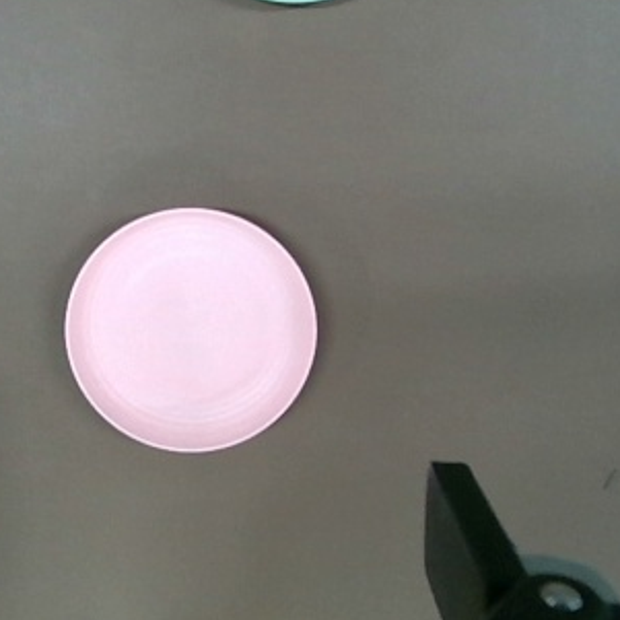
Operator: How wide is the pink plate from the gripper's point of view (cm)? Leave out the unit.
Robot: 20
